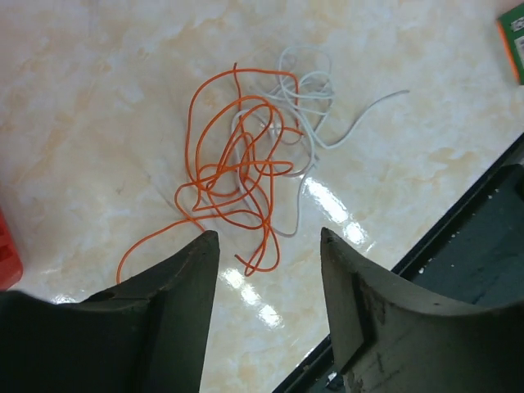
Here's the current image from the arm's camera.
Question: Compared to the red basket at column 11, row 269, is the box at column 510, row 24 more to the left or to the right in this photo?
Answer: right

Question: Tell me whether the box at column 510, row 24 needs to go down or up in the image to reach the red basket at column 11, row 269.
Answer: down

Question: Would you say the red basket at column 11, row 269 is farther from the viewer than the box at column 510, row 24, or closer to the viewer?
Answer: closer

